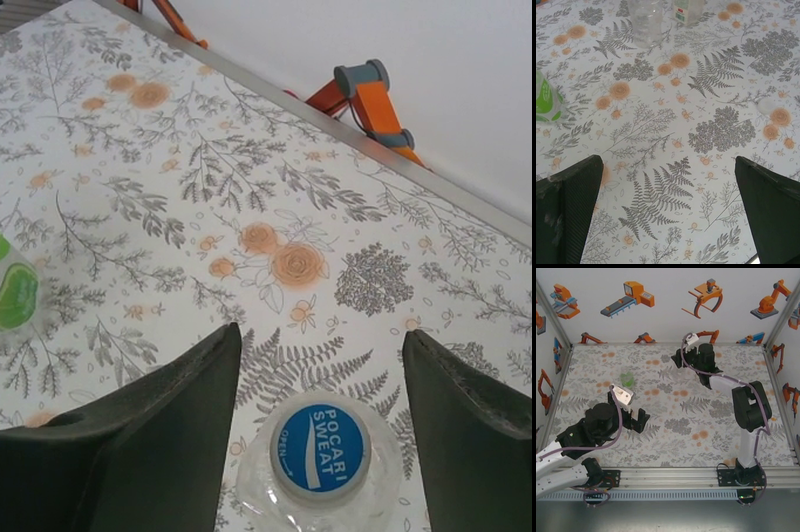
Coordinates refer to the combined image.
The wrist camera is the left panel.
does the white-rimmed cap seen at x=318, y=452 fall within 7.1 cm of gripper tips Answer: yes
